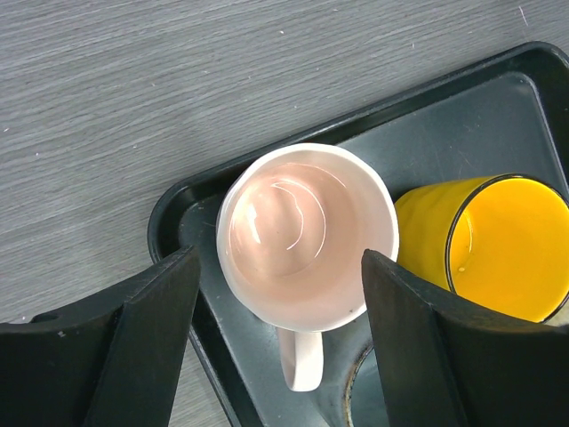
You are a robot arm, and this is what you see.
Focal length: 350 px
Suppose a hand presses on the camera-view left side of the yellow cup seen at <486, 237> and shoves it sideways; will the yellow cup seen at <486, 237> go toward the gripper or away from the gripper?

Away from the gripper.

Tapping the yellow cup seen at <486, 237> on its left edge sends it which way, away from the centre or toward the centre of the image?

Away from the centre.

